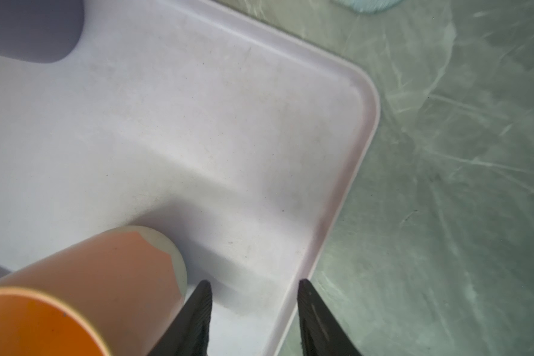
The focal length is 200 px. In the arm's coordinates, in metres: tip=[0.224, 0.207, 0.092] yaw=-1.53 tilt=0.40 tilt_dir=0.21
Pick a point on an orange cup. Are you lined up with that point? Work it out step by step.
Orange cup: at (82, 281)
Going straight down, the gripper lands at: (259, 230)
Offset right in the picture ≈ -0.080 m
Offset up in the picture ≈ 0.003 m
Picture right, in the arm's axes = (cos(yaw), sin(yaw)) = (cos(-1.53), sin(-1.53)) = (0.041, -0.999)
Picture up, in the arm's axes = (-sin(yaw), cos(yaw)) = (0.999, 0.041)
Move = offset right * picture right + offset up * picture up = -0.080 * (0.041, -0.999) + 0.003 * (0.999, 0.041) = (0.000, 0.080) m
Target = tip + move = (0.224, 0.207) + (0.000, 0.080) = (0.224, 0.287) m
Distance to move = sqrt(0.000^2 + 0.080^2) = 0.080 m
Lined up (within 0.02 m)? 0.080 >= 0.02, so no
